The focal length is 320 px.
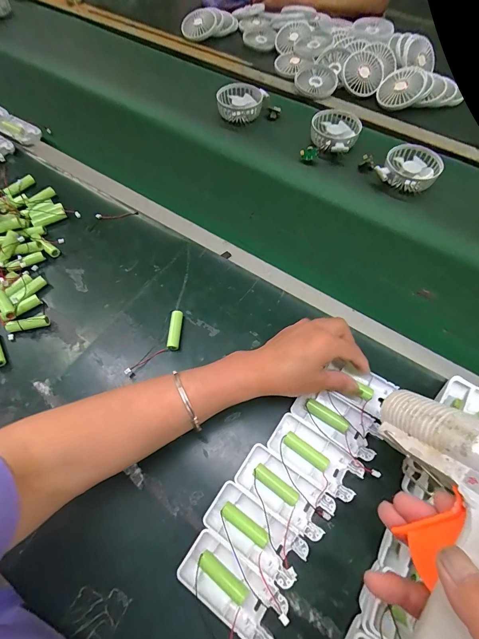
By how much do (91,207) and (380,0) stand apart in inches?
41.66

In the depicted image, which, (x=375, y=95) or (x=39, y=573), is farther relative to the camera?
(x=375, y=95)

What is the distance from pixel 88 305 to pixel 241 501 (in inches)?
12.27

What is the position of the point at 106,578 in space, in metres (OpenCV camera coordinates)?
(-0.122, 0.237, 0.292)

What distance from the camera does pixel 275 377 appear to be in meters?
0.300

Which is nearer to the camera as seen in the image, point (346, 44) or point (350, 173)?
point (350, 173)

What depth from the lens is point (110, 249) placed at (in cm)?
48.4

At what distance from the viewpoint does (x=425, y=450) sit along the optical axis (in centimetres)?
21.9

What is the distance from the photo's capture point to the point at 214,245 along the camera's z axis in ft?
1.533

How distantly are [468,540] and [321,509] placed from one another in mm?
159

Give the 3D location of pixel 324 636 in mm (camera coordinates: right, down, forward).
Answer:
(72, 268, 270)

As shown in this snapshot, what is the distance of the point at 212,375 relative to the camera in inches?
11.84

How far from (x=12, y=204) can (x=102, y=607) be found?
20.91 inches

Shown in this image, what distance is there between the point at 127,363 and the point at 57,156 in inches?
18.40

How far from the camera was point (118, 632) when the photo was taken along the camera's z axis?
27.3 centimetres

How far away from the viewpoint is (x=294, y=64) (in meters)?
0.715

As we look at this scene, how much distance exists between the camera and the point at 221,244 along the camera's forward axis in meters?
0.470

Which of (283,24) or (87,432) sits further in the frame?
(283,24)

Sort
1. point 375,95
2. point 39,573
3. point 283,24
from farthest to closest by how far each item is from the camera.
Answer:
1. point 283,24
2. point 375,95
3. point 39,573

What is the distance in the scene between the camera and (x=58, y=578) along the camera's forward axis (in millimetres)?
289

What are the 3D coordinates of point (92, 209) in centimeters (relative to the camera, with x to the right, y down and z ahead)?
(-23.4, -17.6, 50.7)

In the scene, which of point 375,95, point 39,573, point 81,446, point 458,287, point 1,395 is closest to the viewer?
point 81,446

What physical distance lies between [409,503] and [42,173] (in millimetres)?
688
